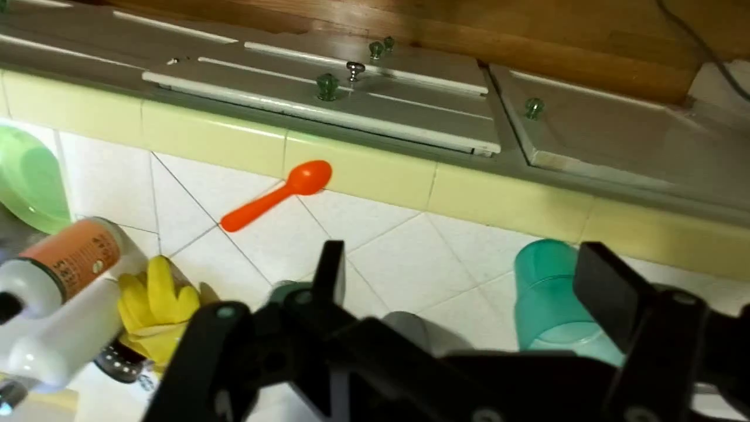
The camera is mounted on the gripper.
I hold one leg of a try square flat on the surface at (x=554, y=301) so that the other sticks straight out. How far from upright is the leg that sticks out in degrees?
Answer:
~87 deg
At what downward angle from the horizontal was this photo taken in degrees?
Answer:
~61 deg
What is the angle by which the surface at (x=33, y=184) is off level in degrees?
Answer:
~6 deg
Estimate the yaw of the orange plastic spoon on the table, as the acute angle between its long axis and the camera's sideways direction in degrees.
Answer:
~31 deg
